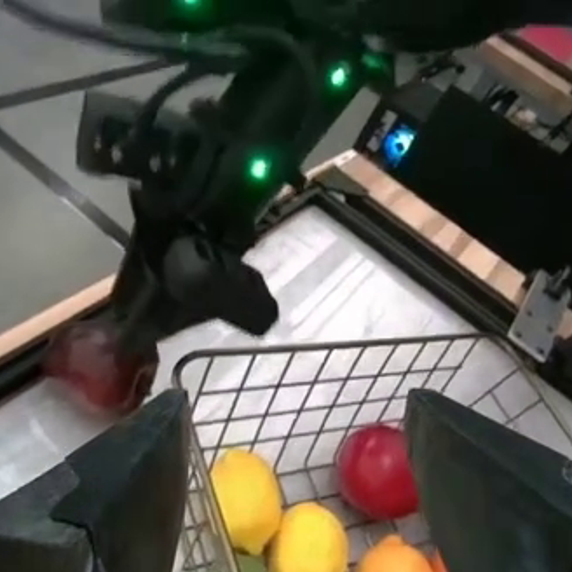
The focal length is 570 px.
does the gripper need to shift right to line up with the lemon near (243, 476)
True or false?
False
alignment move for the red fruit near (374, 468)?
Shift it 8 centimeters right and 18 centimeters down.
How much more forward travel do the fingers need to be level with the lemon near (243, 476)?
22 centimeters from the fingertips.
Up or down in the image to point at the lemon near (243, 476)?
Shift down, then it points at the lemon near (243, 476).
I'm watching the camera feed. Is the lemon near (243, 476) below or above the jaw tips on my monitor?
The lemon near (243, 476) appears below the jaw tips in the picture.
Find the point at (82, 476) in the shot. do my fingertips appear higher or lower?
In the shot, the fingertips appear higher than the point at (82, 476).
